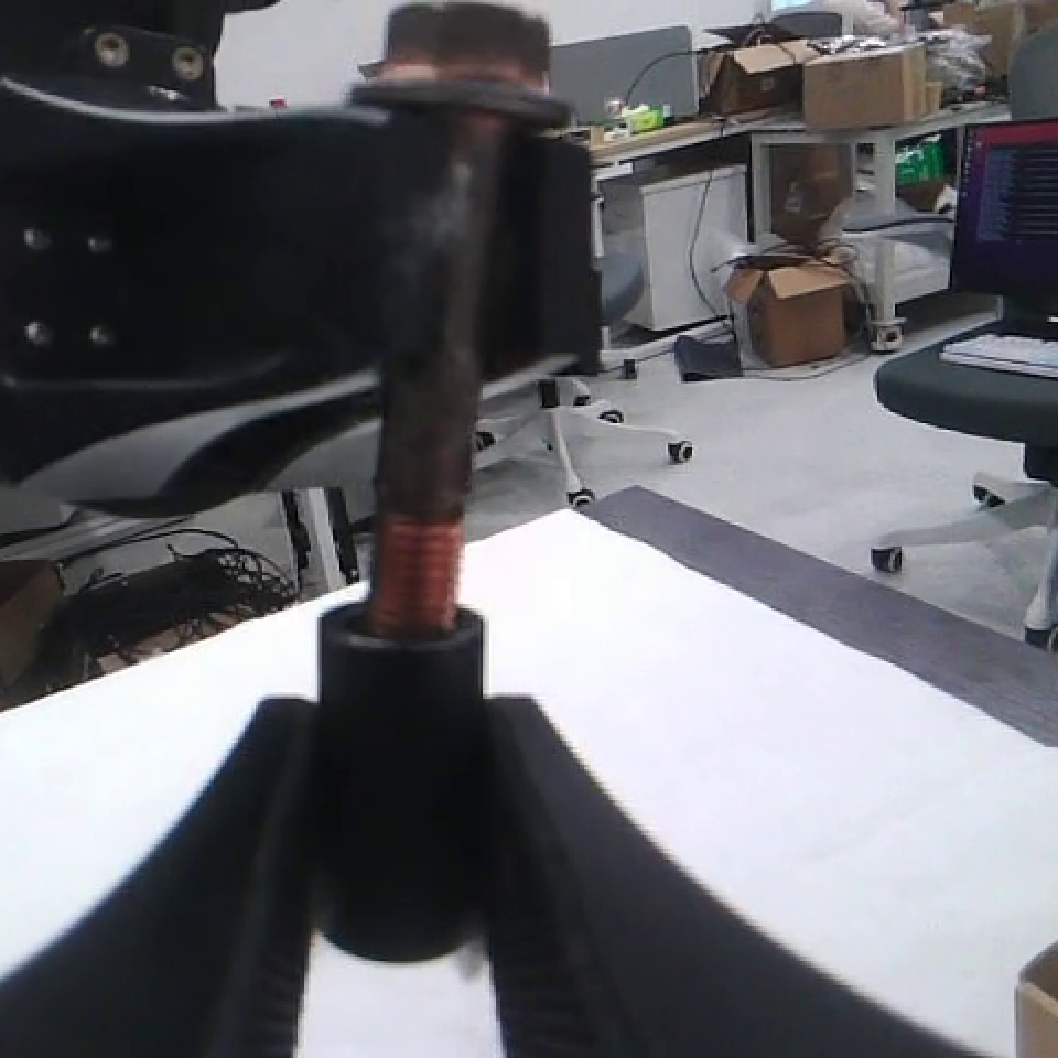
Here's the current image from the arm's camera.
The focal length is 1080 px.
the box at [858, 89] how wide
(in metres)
~0.21 m

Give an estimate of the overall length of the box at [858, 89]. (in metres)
~0.34 m

